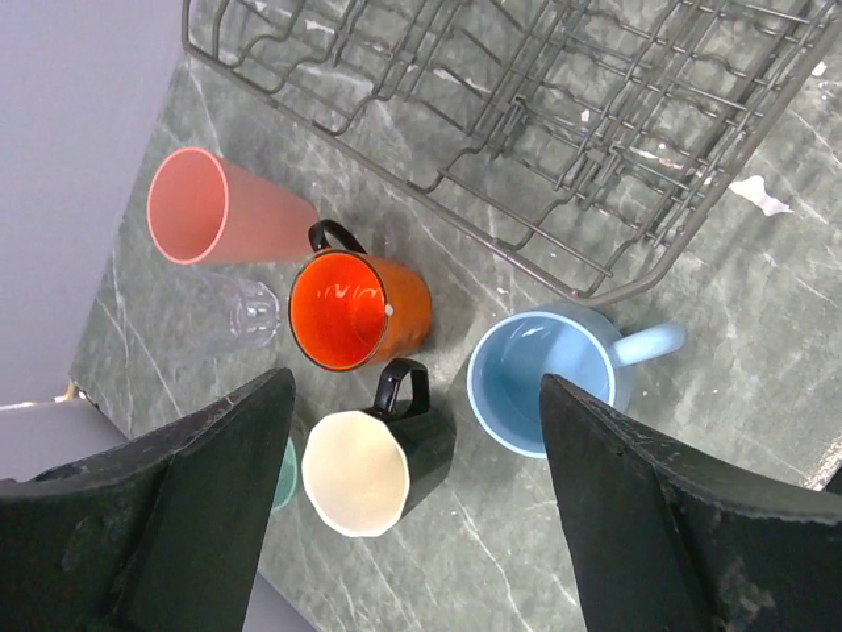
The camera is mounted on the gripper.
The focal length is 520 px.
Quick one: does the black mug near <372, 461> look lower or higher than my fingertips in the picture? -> lower
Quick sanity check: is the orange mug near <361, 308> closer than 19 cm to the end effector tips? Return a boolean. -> false
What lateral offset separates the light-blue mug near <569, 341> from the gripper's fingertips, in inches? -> right: 4.2 in
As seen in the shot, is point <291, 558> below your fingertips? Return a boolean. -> true
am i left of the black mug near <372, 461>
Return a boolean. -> false
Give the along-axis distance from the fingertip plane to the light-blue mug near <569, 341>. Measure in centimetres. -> 15.3 cm
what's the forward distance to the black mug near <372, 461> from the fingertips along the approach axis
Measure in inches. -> 2.9 in
